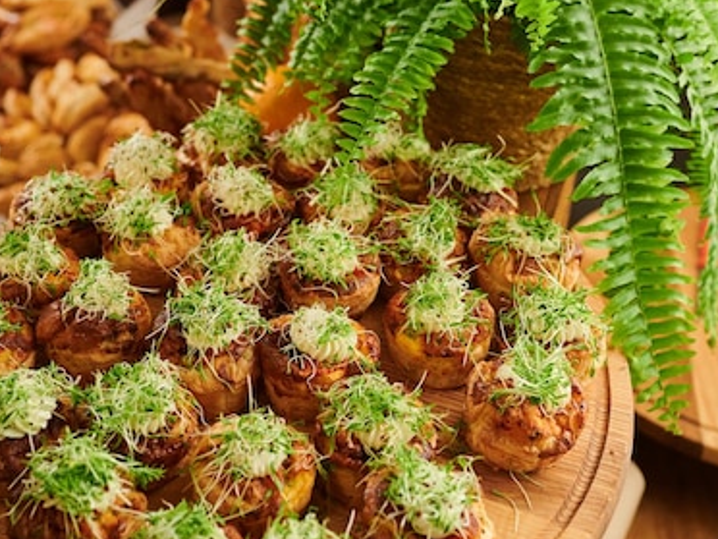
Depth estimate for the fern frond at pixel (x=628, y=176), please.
31.6 in
